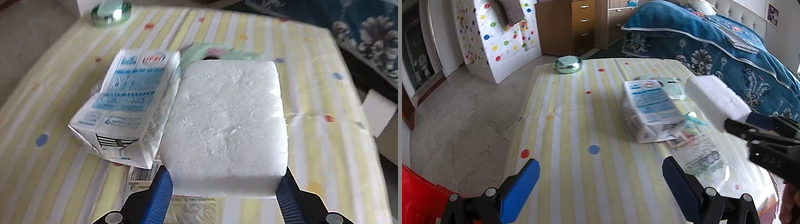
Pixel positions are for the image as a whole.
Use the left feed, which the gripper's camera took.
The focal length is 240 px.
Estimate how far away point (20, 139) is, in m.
0.181
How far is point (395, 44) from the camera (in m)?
0.363
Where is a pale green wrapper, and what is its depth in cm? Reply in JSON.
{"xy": [205, 51], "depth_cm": 27.6}
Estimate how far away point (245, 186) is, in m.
0.112
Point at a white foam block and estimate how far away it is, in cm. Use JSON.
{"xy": [227, 125], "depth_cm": 12.5}
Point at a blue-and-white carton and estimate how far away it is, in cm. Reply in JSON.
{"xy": [129, 105], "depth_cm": 17.1}
